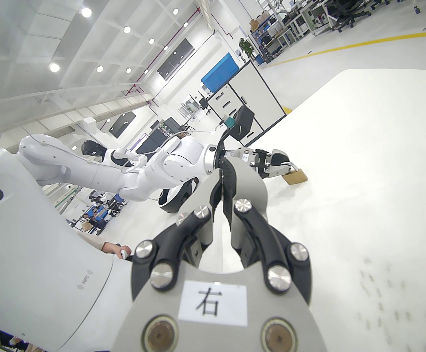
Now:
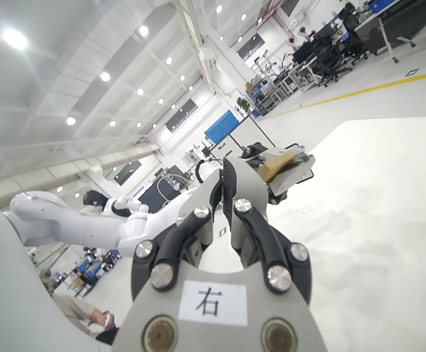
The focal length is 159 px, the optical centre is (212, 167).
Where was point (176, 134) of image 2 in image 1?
[171, 82]
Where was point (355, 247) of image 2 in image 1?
[323, 181]
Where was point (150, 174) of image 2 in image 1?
[145, 126]
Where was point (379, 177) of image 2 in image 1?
[359, 124]
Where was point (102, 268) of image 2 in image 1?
[109, 214]
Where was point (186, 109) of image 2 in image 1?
[181, 52]
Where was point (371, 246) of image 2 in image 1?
[336, 180]
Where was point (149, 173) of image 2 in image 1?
[144, 125]
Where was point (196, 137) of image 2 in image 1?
[192, 86]
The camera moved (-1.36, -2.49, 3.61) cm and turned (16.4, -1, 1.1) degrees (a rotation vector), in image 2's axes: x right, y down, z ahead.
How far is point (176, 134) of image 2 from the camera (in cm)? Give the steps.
In image 1: (171, 82)
Lens distortion: small
Without the rotation = (171, 82) rotated by (-16.4, 1, -1.1) degrees = (177, 135)
Disparity in x = 177 - 176 = 1 px, too small to triangulate
Depth ≈ 683.1 cm
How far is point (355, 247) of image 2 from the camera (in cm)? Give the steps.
In image 1: (323, 181)
Lens distortion: too large to triangulate
Depth ≈ 24.4 cm
